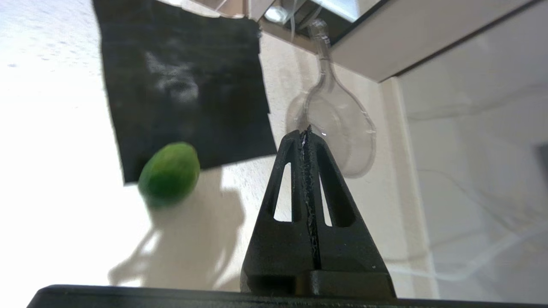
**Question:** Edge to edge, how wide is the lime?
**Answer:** About 7.8 centimeters across.

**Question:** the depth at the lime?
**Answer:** The lime sits about 31.6 centimeters away.

